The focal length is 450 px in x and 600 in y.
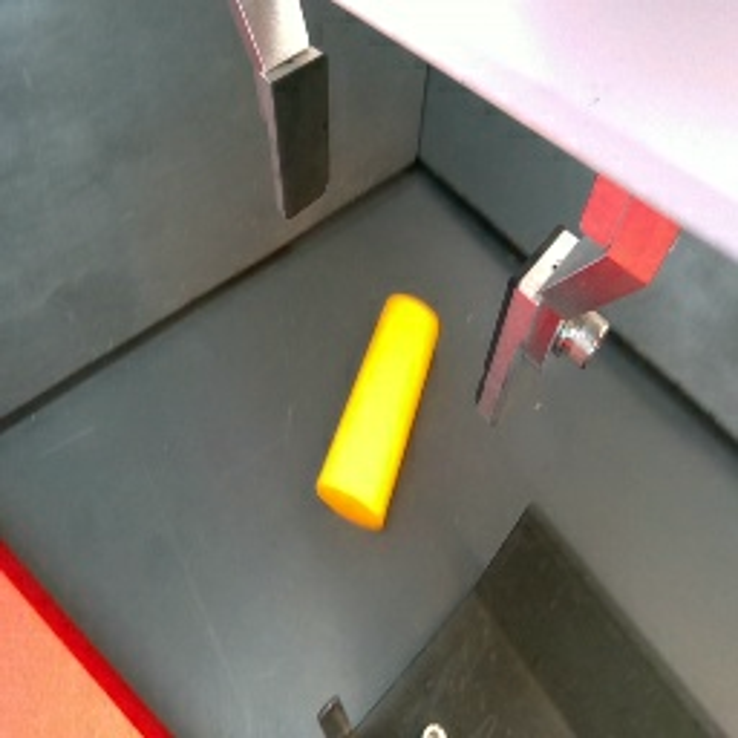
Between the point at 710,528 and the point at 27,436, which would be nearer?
the point at 710,528

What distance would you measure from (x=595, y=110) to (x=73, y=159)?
282 millimetres

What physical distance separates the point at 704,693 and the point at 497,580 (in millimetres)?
90

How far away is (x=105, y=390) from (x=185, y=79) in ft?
0.49

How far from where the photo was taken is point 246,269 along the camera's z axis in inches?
12.19

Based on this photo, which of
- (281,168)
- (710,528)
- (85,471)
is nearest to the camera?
(281,168)

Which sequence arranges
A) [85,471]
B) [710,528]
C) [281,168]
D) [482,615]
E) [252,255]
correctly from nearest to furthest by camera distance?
1. [281,168]
2. [482,615]
3. [710,528]
4. [85,471]
5. [252,255]

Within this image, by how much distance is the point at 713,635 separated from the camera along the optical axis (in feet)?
0.65

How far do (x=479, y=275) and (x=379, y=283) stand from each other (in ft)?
0.22

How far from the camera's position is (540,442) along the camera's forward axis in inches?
9.60

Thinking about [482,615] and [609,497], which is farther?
[609,497]

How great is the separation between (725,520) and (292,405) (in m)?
0.23

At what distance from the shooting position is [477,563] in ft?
0.70

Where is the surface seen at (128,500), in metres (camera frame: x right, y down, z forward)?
(-0.120, 0.050, 0.232)

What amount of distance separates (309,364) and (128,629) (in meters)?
0.14

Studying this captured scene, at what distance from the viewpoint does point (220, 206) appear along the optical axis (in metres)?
0.29

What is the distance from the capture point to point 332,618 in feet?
0.67

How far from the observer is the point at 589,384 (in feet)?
0.86

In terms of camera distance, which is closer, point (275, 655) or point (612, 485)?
point (275, 655)

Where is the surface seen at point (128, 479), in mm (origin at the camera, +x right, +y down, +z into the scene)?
(-123, 43, 238)

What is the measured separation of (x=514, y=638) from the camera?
18.9cm

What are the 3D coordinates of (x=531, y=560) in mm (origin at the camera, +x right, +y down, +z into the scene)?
(71, 58, 185)

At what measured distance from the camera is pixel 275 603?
0.21 m
